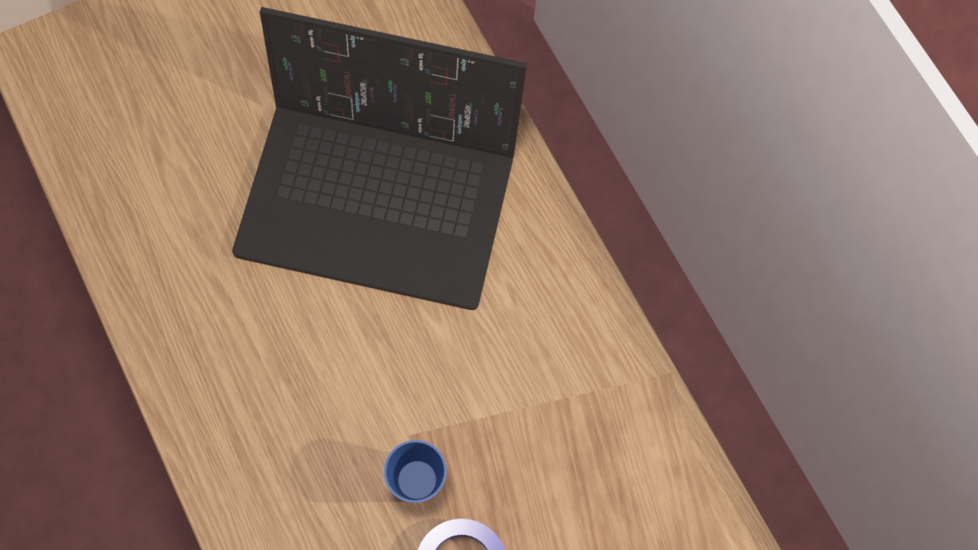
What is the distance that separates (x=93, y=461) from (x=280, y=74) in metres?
0.990

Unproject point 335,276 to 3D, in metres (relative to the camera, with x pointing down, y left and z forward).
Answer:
(0.003, 0.203, 1.594)

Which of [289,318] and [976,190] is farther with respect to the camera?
[289,318]

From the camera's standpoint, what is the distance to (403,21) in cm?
172.8

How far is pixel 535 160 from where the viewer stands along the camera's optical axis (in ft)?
5.465

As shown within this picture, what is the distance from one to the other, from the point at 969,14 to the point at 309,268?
1.686 meters

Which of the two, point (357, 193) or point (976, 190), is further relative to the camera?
point (357, 193)

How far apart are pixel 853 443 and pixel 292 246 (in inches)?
38.72

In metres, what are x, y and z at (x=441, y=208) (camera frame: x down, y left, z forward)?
(-0.090, 0.065, 1.626)

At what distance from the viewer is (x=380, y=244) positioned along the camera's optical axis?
1.609m

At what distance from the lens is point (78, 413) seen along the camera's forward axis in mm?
2253

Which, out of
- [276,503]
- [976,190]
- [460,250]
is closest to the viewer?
[976,190]

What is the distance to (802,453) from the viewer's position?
2.210 metres

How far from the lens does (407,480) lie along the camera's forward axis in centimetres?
152.0

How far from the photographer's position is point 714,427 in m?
2.275

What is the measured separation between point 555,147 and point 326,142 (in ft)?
2.866

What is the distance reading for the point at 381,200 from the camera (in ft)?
5.341

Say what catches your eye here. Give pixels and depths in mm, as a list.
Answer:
- laptop (382, 160): 1646 mm
